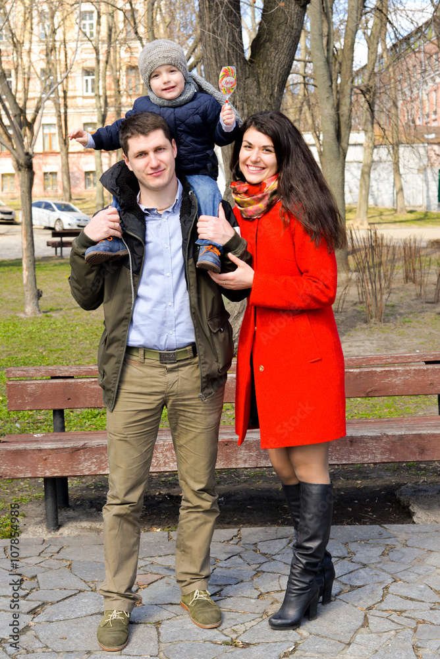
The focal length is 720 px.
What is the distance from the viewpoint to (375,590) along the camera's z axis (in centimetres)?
330

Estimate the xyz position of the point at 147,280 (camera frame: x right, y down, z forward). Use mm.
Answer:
(-291, -198, 2895)

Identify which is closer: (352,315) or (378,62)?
(352,315)

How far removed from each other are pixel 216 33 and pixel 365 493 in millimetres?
4828

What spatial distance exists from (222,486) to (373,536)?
1.27 meters

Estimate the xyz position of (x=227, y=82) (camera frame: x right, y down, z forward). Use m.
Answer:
(0.03, -1.05, 3.06)

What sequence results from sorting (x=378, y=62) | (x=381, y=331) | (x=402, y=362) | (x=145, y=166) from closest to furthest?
(x=145, y=166), (x=402, y=362), (x=381, y=331), (x=378, y=62)

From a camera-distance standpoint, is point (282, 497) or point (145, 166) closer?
point (145, 166)

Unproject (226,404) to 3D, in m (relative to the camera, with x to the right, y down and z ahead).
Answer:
(0.06, 0.69, 6.62)

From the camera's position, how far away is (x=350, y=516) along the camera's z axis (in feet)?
14.2

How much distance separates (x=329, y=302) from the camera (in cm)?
286

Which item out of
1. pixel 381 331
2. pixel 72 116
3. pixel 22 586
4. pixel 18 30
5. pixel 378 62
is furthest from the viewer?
pixel 72 116

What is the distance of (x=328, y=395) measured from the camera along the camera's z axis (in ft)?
9.60

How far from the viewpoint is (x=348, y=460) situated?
393 centimetres

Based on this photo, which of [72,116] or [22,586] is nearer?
[22,586]

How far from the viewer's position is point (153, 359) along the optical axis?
292 centimetres

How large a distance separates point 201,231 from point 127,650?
169cm

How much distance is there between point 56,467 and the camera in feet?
12.5

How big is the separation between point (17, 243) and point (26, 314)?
47.8 ft

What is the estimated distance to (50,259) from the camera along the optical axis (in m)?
20.0

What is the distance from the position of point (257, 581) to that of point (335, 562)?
0.45 m

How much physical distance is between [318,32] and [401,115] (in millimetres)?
10607

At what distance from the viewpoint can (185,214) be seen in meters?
2.92
